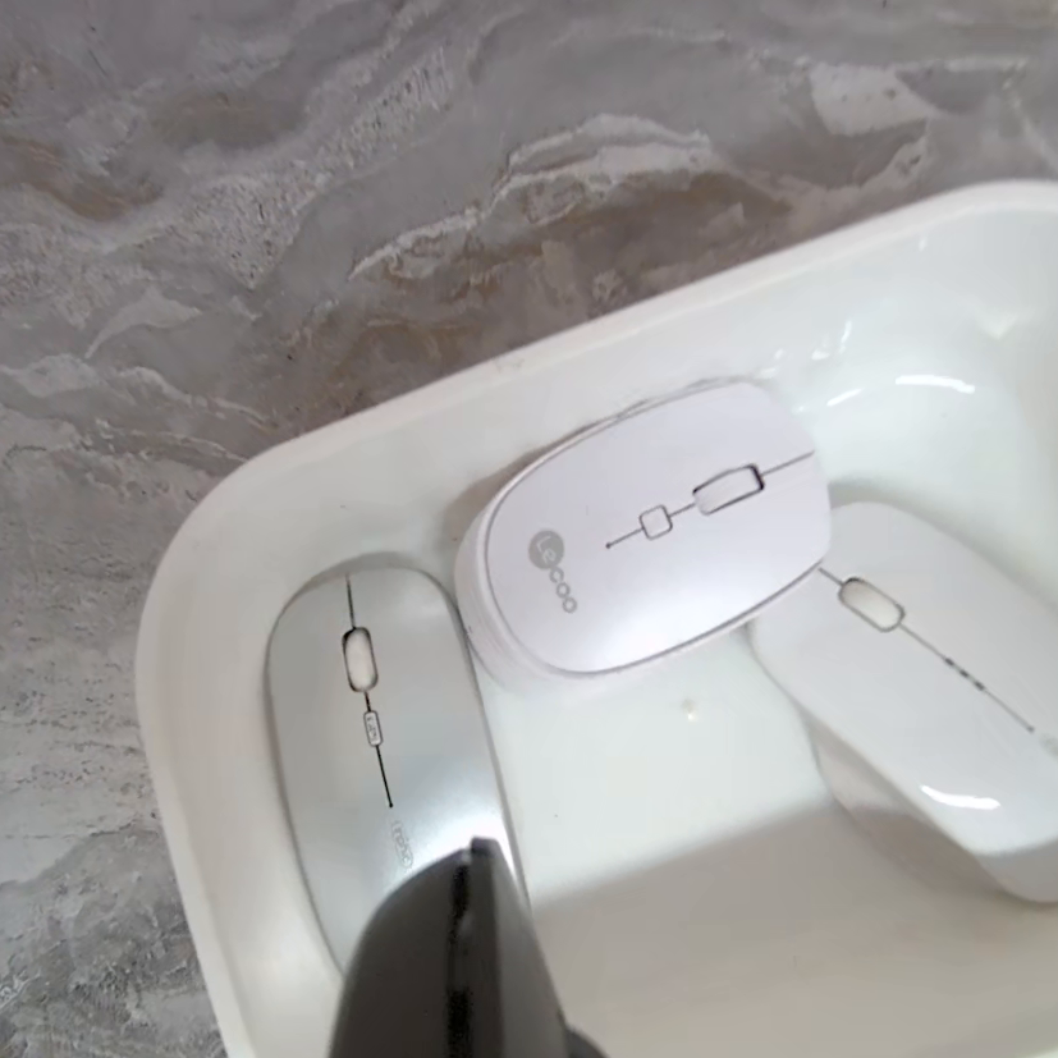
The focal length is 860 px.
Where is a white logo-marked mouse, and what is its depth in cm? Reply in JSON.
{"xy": [665, 518], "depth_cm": 20.8}
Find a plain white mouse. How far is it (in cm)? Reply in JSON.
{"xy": [989, 737], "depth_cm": 20.2}
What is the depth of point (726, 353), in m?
0.201
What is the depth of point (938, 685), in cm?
20.6
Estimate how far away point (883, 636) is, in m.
0.211
